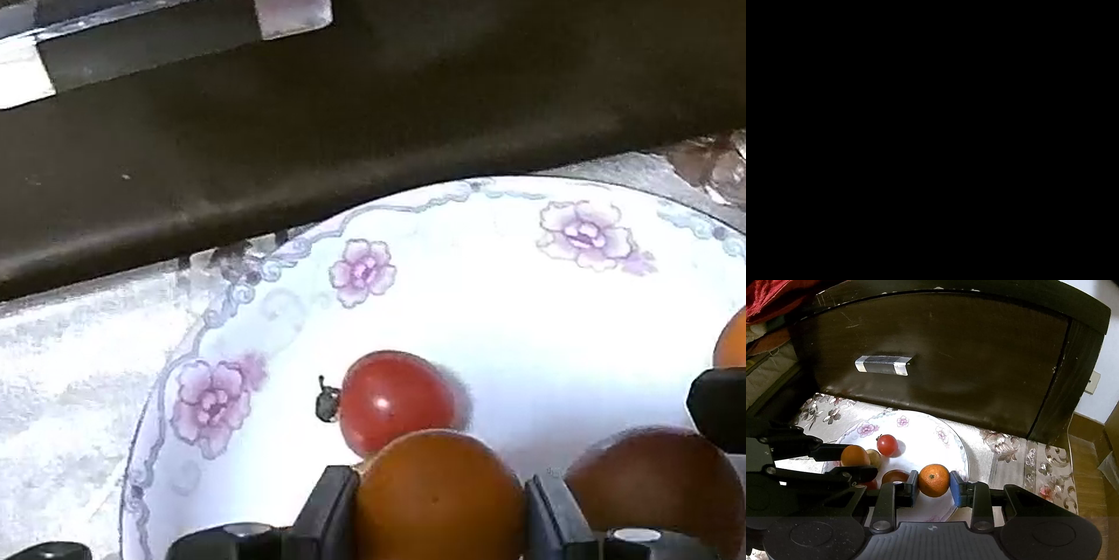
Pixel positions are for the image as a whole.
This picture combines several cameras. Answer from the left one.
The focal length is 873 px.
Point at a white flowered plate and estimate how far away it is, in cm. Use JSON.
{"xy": [557, 249], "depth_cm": 23.8}
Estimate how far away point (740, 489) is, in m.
0.174
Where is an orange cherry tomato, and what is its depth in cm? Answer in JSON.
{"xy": [440, 518], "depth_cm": 13.2}
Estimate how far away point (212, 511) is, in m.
0.195
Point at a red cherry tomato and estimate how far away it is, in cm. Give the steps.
Pixel: (399, 401)
Endpoints: (337, 414), (451, 380)
Apparent size = √((451 − 337)² + (414 − 380)²) = 119 px
Physical size ≈ 2.9 cm
Depth = focal length × physical size ÷ apparent size = 873 × 2.9 ÷ 119 = 21.3 cm
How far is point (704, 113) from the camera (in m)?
0.285
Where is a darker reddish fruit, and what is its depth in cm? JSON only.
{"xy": [662, 489], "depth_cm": 16.8}
